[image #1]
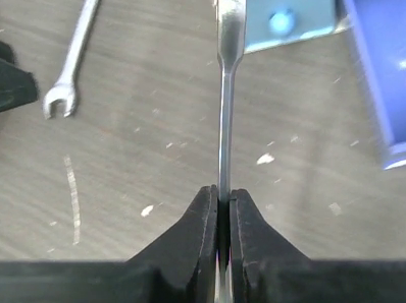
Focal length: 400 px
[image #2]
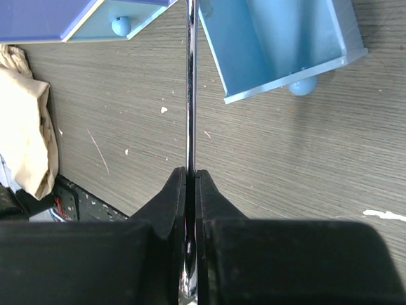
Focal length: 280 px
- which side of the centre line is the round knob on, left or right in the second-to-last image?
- right
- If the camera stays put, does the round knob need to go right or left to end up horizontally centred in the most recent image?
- right
